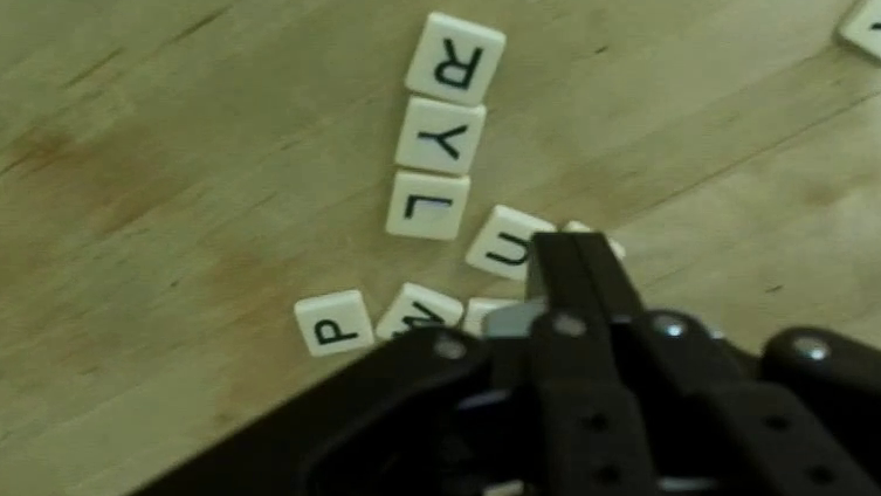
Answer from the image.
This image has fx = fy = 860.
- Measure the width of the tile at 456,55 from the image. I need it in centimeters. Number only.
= 1.9
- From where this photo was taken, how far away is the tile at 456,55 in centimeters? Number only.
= 19.4
